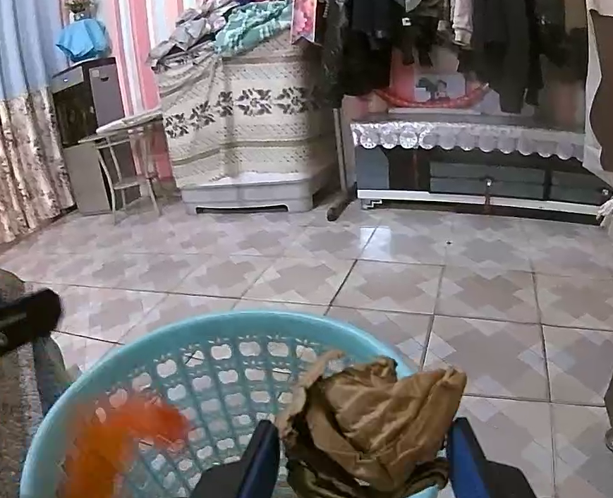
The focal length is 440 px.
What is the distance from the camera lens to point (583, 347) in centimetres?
92.9

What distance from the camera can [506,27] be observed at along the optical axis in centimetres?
133.5

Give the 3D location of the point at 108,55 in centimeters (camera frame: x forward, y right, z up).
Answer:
(253.9, -136.7, 135.1)

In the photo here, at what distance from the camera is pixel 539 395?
0.817 meters

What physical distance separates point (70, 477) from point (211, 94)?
1927 mm

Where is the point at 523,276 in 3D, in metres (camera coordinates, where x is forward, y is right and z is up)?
(1.285, 0.698, -0.073)

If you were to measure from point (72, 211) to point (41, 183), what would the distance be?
0.372 metres

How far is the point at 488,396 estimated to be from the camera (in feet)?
2.779

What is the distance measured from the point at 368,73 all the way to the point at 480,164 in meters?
0.623

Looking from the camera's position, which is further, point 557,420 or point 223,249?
point 223,249

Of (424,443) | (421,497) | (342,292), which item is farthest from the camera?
(342,292)

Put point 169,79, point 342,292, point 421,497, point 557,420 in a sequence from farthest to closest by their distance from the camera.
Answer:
point 169,79
point 342,292
point 557,420
point 421,497

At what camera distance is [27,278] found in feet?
6.323

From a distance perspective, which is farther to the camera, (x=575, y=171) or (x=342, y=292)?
(x=575, y=171)

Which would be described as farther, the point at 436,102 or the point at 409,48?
the point at 436,102

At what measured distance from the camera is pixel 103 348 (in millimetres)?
1236

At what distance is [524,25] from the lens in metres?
1.301

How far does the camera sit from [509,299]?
1177 mm

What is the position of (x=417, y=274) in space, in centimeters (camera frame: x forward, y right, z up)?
(138.7, 36.3, -7.8)

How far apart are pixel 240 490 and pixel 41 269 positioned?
93.06 inches

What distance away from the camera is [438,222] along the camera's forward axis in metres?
1.773

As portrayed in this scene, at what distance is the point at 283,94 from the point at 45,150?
1891 mm

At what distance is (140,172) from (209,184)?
0.833m
